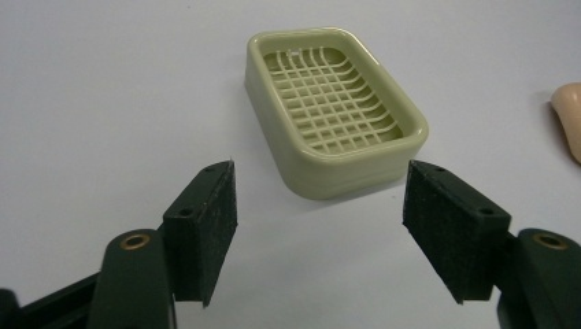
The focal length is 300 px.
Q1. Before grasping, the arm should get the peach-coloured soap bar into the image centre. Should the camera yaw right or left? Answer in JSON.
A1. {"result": "right"}

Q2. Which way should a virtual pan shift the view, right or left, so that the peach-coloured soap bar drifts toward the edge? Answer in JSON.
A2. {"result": "left"}

